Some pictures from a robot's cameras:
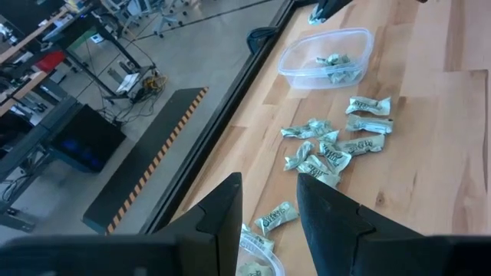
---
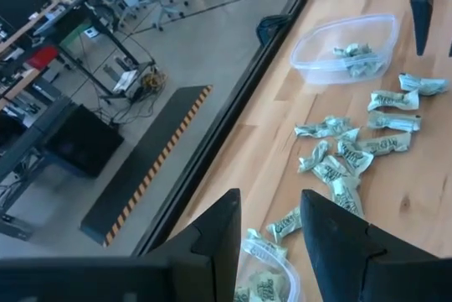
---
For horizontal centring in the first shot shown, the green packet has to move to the left.
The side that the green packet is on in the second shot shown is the right.
